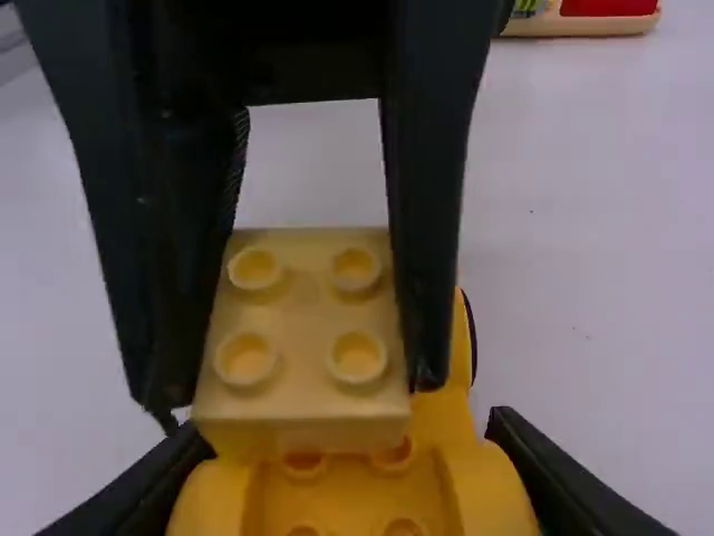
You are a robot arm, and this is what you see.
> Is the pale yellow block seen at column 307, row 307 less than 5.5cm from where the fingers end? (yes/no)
yes
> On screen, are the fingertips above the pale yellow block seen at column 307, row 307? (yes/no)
no
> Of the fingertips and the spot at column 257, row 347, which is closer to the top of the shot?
the spot at column 257, row 347
